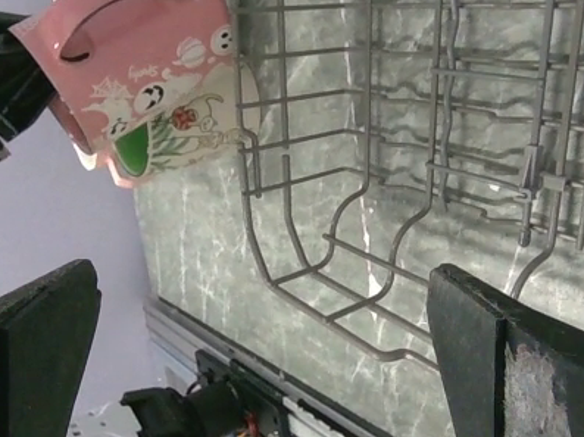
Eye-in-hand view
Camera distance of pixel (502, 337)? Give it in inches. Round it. around 4 inches
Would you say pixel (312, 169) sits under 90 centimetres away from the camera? yes
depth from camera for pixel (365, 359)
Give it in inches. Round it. around 19 inches
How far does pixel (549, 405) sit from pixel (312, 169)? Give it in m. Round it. around 0.41 metres
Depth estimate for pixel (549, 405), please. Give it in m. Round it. around 0.08 metres
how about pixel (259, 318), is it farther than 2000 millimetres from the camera no
